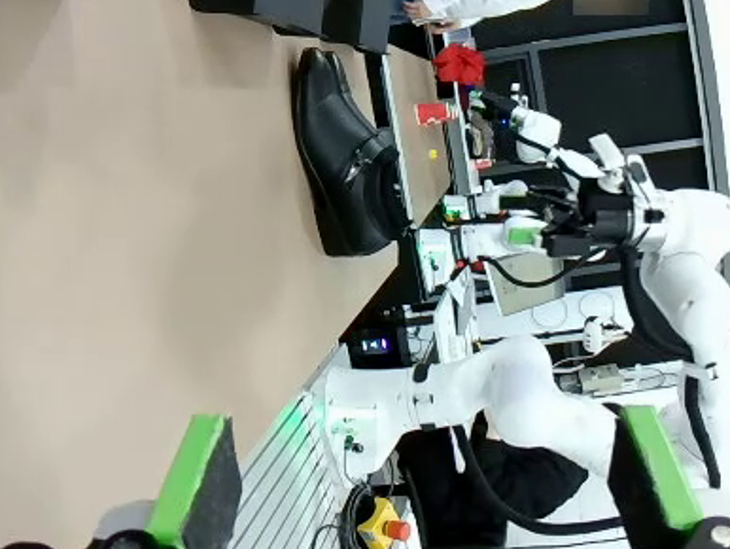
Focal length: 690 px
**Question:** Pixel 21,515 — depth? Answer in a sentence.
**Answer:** Pixel 21,515 sits about 0.314 meters away.

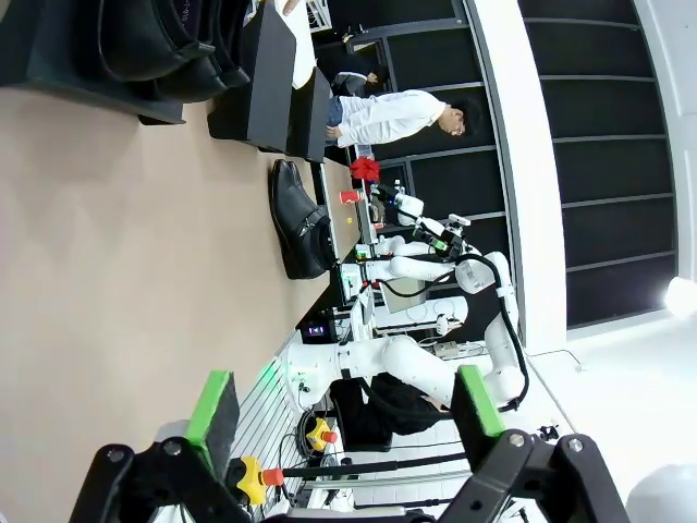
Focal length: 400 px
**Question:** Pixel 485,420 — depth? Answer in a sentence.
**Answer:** Pixel 485,420 sits about 0.115 meters away.

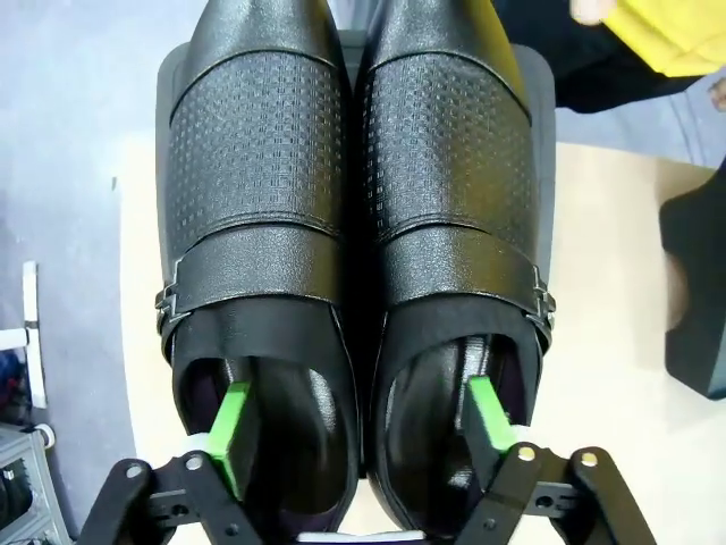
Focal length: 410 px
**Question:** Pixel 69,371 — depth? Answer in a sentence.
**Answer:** Pixel 69,371 sits about 1.135 meters away.

